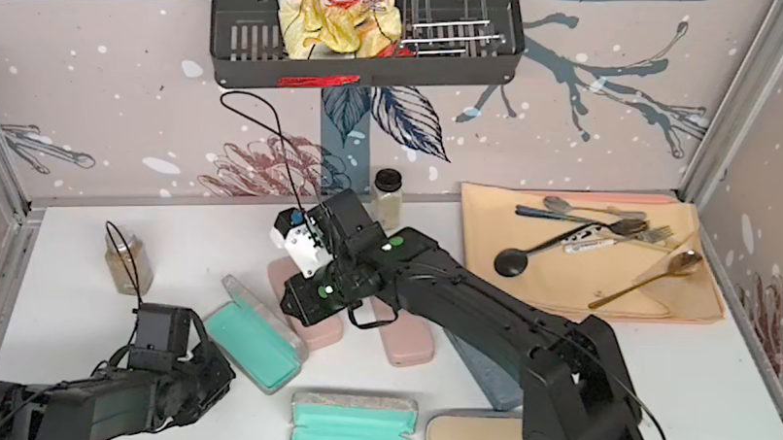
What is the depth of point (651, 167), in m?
1.240
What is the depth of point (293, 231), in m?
0.897
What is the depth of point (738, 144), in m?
1.151
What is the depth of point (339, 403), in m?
0.893
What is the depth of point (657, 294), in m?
1.097
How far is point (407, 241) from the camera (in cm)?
75.8
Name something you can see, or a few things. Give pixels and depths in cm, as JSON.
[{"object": "gold spoon", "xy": [687, 260], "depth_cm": 111.2}, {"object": "iridescent cutlery piece", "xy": [551, 215], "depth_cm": 120.4}, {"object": "white patterned cutlery handle", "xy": [590, 238], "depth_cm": 115.9}, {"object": "black ladle spoon", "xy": [510, 261], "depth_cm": 114.0}, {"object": "silver spoon", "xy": [552, 203], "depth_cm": 120.9}]
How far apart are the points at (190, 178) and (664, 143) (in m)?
0.831
